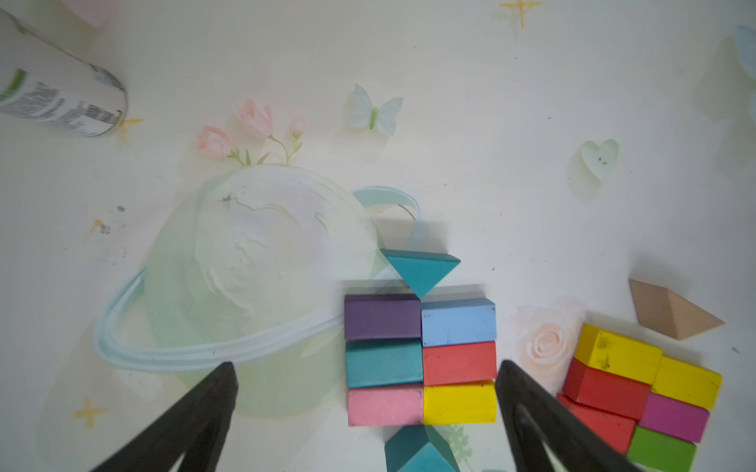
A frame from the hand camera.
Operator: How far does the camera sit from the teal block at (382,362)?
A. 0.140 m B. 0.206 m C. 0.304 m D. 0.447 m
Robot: B
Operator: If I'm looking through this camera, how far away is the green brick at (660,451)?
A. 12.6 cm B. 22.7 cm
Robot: B
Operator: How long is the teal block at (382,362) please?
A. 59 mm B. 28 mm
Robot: A
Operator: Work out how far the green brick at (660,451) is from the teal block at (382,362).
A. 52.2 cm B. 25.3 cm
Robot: B
